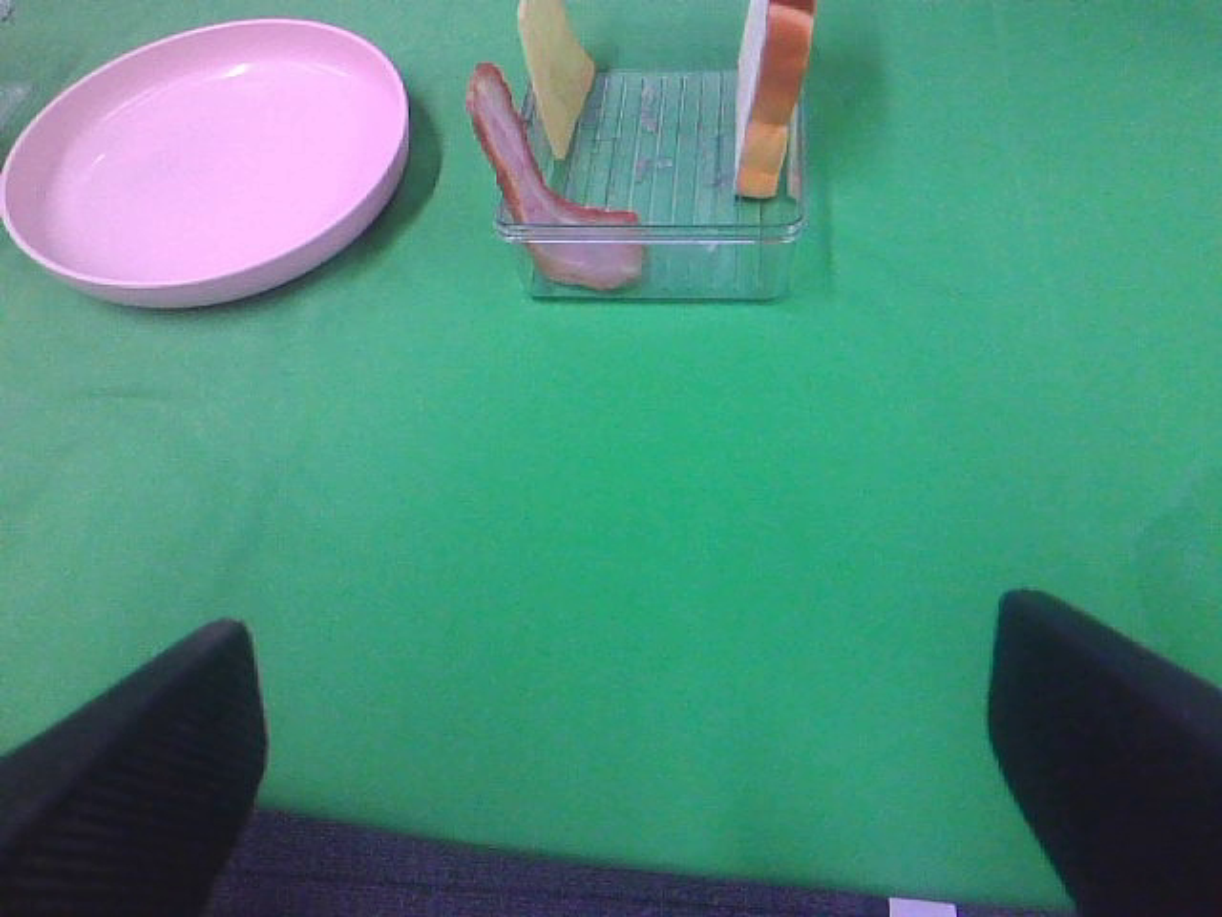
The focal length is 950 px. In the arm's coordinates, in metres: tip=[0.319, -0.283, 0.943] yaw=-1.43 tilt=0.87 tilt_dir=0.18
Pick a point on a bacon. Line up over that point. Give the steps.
Bacon: at (600, 266)
Where the gripper would land: (627, 847)
Error right in the picture ≈ -0.010 m
Error up in the picture ≈ 0.236 m
Picture right, in the arm's axes = (cos(yaw), sin(yaw)) = (cos(-1.43), sin(-1.43)) = (0.140, -0.990)
Picture up, in the arm's axes = (-sin(yaw), cos(yaw)) = (0.990, 0.140)
Move = error right · picture right + error up · picture up = -0.010 · (0.140, -0.990) + 0.236 · (0.990, 0.140) = (0.232, 0.043) m
Target = tip + move = (0.319, -0.283) + (0.232, 0.043) = (0.551, -0.240) m
Length of the move = √(0.232² + 0.043²) = 0.236 m
Already lined up (within 0.02 m)? 0.236 ≥ 0.02, so no
